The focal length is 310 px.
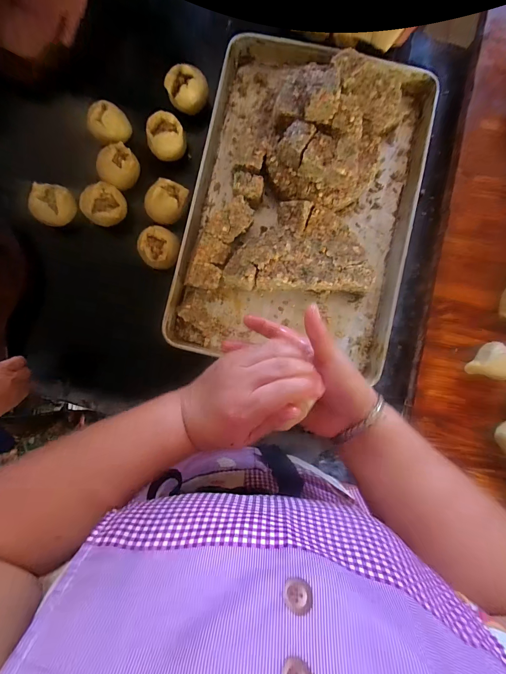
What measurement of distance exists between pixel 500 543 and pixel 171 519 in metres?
0.256

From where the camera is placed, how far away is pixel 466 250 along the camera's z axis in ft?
1.893

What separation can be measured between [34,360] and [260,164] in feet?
1.969

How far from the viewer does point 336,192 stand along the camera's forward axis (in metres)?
0.566

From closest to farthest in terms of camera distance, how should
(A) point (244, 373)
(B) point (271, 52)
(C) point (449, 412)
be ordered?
(A) point (244, 373) → (C) point (449, 412) → (B) point (271, 52)

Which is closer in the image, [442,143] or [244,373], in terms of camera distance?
[244,373]

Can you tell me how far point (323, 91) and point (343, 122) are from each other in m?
0.066

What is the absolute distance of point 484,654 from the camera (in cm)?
17.3

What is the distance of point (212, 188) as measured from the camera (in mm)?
613

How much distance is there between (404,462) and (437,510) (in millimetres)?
42

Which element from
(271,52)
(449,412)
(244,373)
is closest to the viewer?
(244,373)

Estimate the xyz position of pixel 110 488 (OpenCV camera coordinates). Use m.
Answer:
(-0.123, 0.131, 0.268)

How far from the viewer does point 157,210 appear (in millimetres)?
569

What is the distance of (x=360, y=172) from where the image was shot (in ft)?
1.854

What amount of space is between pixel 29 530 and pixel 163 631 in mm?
146

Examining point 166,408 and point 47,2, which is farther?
point 47,2

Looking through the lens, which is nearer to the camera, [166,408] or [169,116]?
[166,408]

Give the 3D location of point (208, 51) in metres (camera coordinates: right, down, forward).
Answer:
(-0.107, -0.683, 0.740)

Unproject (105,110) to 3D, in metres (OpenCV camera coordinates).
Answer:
(-0.267, -0.409, 0.561)

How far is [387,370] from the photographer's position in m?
0.629

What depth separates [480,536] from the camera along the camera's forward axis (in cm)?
24.5

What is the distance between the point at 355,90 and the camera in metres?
0.532

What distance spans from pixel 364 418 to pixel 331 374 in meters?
0.050
